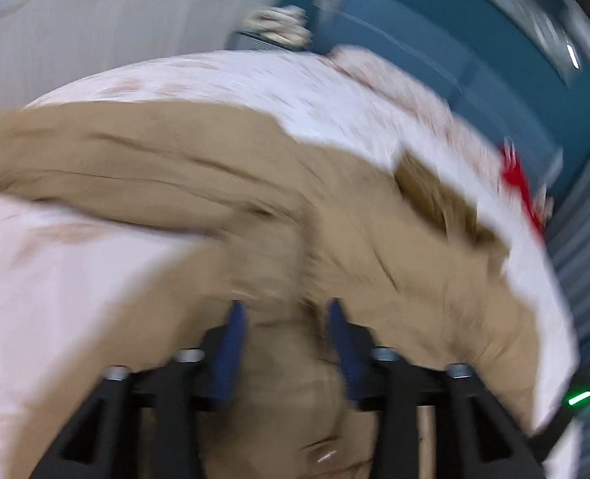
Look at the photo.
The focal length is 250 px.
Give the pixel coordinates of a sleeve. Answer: 120,174
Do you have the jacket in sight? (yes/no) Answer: yes
